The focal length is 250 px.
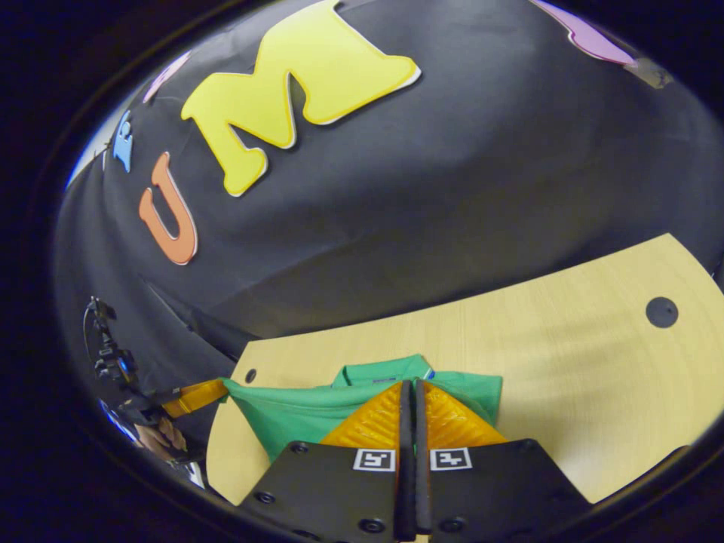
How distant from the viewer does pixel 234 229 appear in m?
0.407

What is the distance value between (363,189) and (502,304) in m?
0.275

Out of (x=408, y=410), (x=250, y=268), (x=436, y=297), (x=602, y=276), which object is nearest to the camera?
(x=408, y=410)

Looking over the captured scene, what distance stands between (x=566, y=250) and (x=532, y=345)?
17.2cm

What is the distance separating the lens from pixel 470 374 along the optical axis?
262mm

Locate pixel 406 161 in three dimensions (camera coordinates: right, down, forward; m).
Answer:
(0.045, -0.144, 0.248)

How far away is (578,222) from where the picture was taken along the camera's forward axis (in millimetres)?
225

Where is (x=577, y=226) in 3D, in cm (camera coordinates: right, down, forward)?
(29.0, -7.6, 23.1)

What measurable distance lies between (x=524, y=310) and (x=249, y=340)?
0.770 meters

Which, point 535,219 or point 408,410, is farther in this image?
point 535,219

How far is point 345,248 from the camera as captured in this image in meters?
0.363

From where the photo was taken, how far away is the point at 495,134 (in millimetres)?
193

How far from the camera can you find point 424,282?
37.5cm

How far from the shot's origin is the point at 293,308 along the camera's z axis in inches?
20.52

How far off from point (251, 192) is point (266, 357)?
47.9 centimetres

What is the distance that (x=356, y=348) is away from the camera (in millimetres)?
430

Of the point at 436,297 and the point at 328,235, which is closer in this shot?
the point at 328,235

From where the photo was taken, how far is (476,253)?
1.021 ft

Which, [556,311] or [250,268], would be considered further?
[250,268]

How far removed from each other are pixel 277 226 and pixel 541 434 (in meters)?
0.472

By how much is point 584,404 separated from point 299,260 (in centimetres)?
46.7

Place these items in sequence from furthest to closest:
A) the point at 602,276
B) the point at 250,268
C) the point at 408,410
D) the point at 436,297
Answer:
the point at 250,268 > the point at 436,297 > the point at 602,276 > the point at 408,410

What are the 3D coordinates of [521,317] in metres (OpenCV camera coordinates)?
(0.219, 0.074, 0.279)
